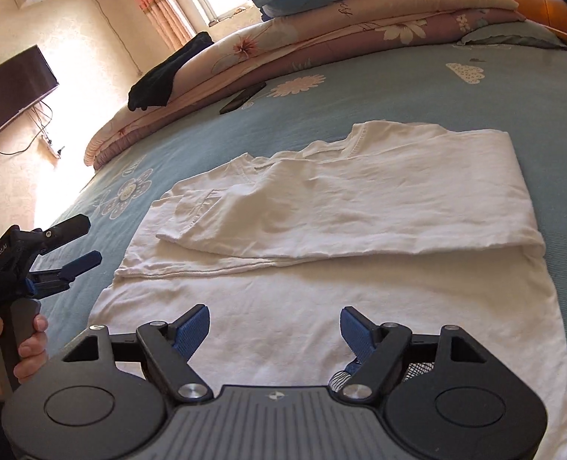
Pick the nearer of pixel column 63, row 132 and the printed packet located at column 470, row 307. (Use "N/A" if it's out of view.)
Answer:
N/A
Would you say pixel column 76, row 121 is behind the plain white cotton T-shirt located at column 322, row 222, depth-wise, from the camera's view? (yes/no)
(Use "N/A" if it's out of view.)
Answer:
Yes.
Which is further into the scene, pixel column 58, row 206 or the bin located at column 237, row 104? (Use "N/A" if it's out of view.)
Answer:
N/A
